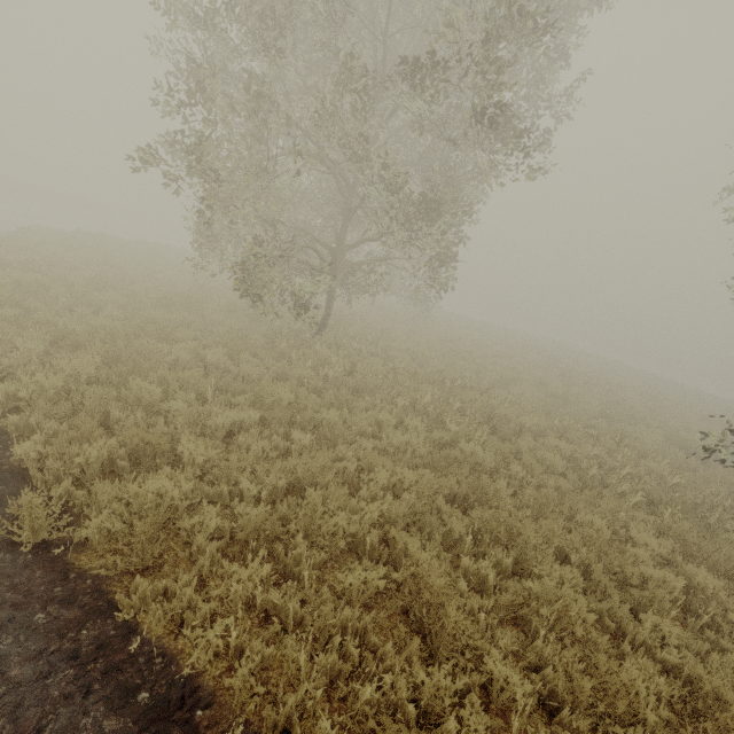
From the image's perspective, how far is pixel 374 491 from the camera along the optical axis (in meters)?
5.82

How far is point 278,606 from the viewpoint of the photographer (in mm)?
3758

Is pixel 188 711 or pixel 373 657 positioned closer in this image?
pixel 188 711

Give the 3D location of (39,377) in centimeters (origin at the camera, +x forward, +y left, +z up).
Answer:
(559, 499, -17)

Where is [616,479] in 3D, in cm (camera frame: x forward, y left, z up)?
(791, -538, -244)

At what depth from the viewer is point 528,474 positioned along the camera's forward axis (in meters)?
7.89

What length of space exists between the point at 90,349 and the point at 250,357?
3.23 meters

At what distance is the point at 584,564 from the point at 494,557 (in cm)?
170

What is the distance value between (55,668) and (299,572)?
7.02 feet

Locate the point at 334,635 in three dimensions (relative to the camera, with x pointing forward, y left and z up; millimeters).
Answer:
(3645, 325, -2671)

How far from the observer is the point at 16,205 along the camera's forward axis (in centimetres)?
3203

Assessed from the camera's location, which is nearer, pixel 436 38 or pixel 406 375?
pixel 436 38

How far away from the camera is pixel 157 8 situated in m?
8.59

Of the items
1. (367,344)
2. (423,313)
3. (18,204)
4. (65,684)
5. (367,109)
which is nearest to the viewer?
(65,684)

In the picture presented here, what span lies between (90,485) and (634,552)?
8032mm

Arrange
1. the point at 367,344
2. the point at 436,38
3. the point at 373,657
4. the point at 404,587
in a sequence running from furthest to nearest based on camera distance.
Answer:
the point at 367,344 → the point at 436,38 → the point at 404,587 → the point at 373,657

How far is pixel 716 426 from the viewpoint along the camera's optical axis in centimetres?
1791

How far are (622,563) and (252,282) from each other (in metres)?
9.65

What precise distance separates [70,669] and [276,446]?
3731 millimetres

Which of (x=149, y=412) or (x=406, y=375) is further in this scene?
(x=406, y=375)

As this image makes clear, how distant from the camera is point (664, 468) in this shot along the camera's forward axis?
9422 mm

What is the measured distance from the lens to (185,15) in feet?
29.9

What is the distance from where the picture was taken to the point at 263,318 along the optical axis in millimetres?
14125
